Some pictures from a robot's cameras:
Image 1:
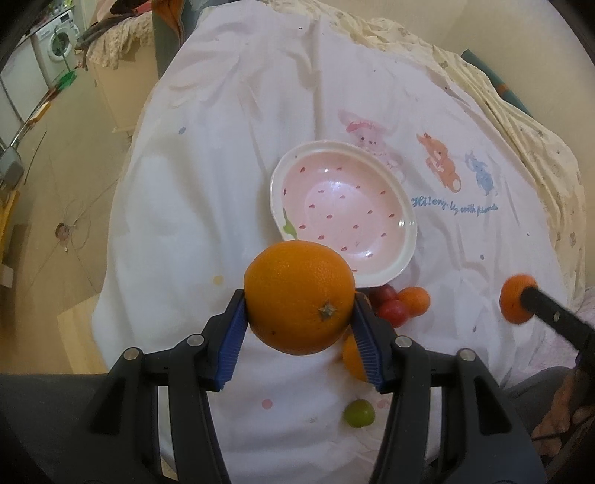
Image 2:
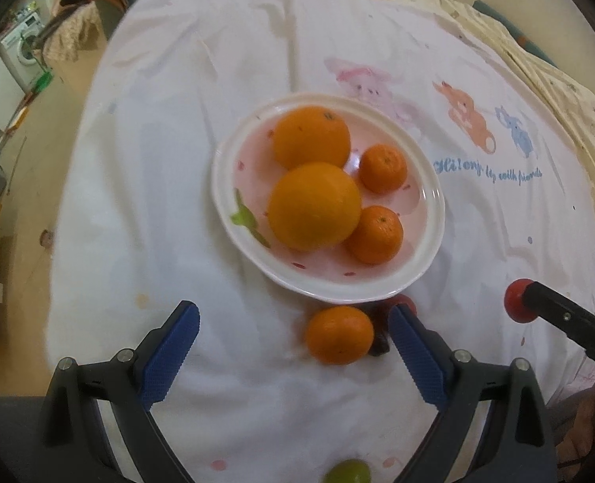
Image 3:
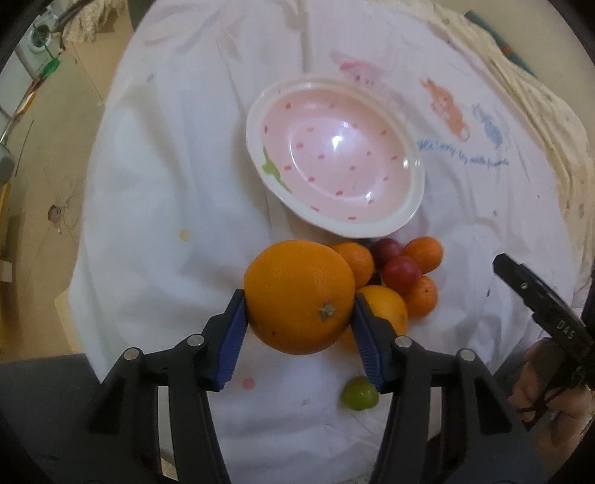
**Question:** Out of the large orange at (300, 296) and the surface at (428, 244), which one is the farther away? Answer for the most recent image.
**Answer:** the surface at (428, 244)

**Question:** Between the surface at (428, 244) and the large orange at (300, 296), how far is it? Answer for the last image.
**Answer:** 6.4 inches

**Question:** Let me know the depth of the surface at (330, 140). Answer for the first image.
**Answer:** 11.6 inches

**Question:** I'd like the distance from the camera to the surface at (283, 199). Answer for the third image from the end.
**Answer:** 10.1 inches

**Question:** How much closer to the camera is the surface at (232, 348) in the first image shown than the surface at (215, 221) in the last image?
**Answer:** 3.6 inches

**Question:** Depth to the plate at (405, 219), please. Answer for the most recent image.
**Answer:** 8.1 inches

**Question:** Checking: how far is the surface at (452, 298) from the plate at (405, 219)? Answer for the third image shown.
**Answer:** 4.3 inches

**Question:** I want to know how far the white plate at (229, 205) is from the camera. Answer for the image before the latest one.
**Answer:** 6.3 inches

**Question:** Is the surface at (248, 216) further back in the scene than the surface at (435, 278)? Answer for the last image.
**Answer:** no

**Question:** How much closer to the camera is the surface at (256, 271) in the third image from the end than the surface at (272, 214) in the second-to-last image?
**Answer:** 1.9 inches

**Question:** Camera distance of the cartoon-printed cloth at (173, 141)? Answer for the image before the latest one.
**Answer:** 6.9 inches

